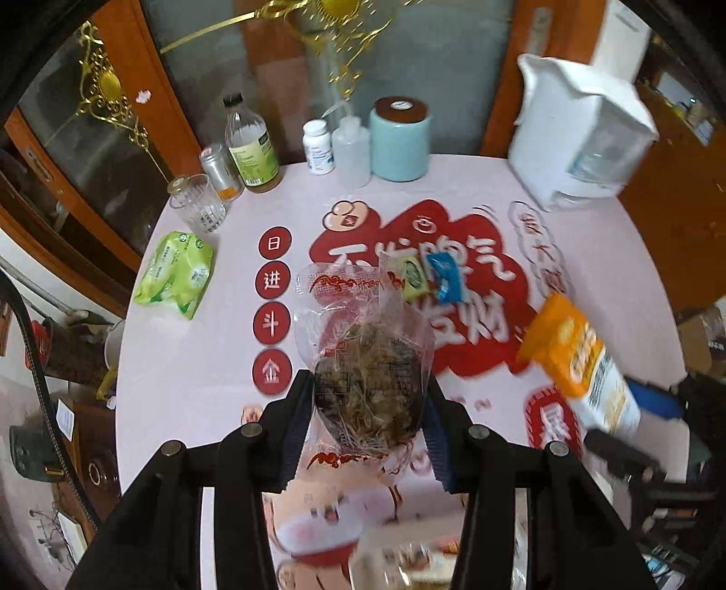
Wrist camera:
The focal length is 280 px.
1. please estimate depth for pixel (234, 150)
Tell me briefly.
The camera is 364 mm from pixel (234, 150).
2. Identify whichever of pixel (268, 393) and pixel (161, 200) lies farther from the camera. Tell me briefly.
Farther: pixel (161, 200)
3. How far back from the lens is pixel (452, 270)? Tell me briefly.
I'd say 361 mm.
